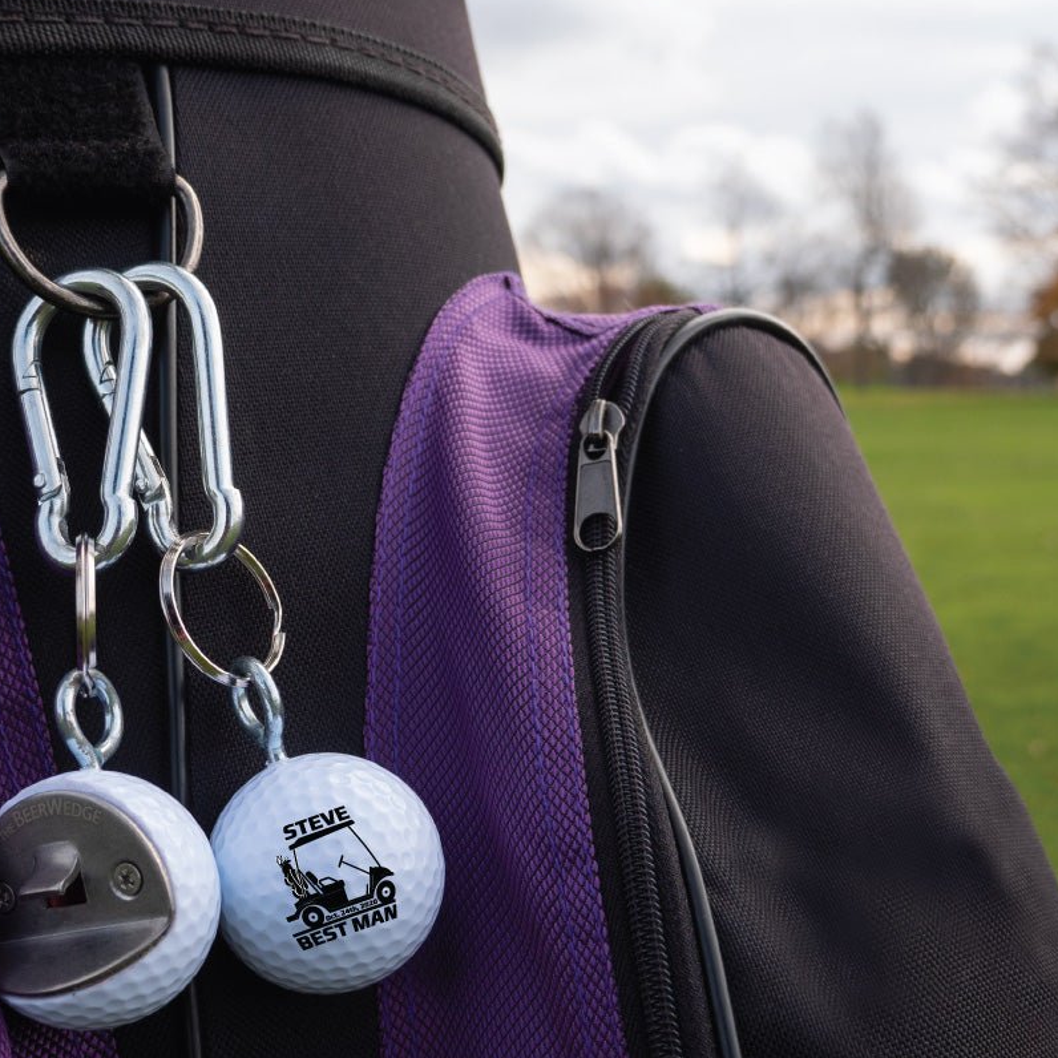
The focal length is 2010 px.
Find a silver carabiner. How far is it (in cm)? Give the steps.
Position in the image: (205, 411)
Opposite edges: (154, 262), (205, 568)
Span in the image = √((205 − 154)² + (568 − 262)²) = 310 px
Actual span ≈ 5.6 cm
Distance from the camera = focal length × actual span ÷ span in the image = 2010 × 5.6 ÷ 310 = 36.3 cm
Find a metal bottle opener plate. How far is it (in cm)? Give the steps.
Position in the image: (68, 893)
Opposite edges: (23, 994), (105, 803)
Span in the image = √((105 − 23)² + (994 − 803)²) = 208 px
Actual span ≈ 3.5 cm
Distance from the camera = focal length × actual span ÷ span in the image = 2010 × 3.5 ÷ 208 = 33.8 cm
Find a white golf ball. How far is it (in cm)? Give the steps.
Position in the image: (184, 895)
Opposite edges: (128, 1022), (136, 778)
Span in the image = √((136 − 128)² + (1022 − 778)²) = 244 px
Actual span ≈ 4.2 cm
Distance from the camera = focal length × actual span ÷ span in the image = 2010 × 4.2 ÷ 244 = 34.6 cm
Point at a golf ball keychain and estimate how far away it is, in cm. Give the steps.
Position in the image: (95, 828)
Opposite edges: (84, 275), (95, 1025)
Span in the image = √((95 − 84)² + (1025 − 275)²) = 750 px
Actual span ≈ 12.8 cm
Distance from the camera = focal length × actual span ÷ span in the image = 2010 × 12.8 ÷ 750 = 34.3 cm
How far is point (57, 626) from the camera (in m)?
0.377
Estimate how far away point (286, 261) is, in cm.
40.9
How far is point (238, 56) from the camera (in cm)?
40.5
